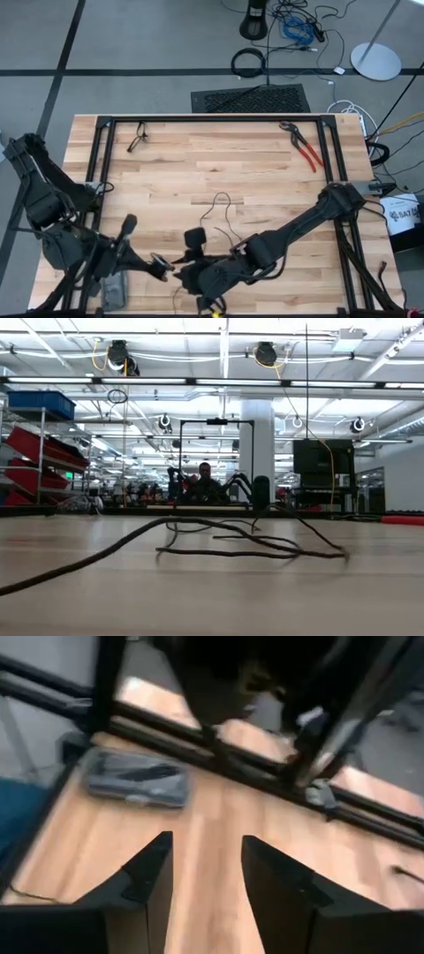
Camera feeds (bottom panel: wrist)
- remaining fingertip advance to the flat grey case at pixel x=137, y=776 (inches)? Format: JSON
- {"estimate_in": 11.8}
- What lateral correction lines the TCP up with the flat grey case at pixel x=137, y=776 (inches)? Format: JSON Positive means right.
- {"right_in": -3.0}
